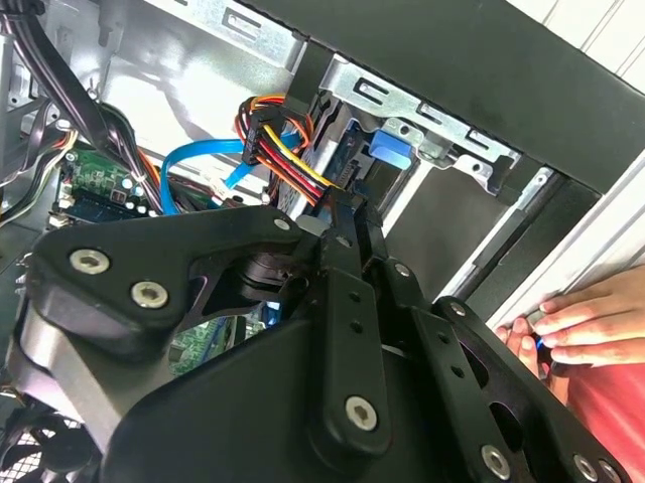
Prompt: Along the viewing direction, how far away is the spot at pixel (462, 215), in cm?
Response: 22.3

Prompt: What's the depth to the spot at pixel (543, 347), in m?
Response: 0.422

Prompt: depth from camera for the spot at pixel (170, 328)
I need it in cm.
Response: 7.1

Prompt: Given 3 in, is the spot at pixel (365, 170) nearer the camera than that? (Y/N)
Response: N

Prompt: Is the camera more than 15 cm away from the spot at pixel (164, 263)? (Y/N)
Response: N

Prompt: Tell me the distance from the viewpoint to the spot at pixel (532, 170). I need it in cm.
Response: 15.6

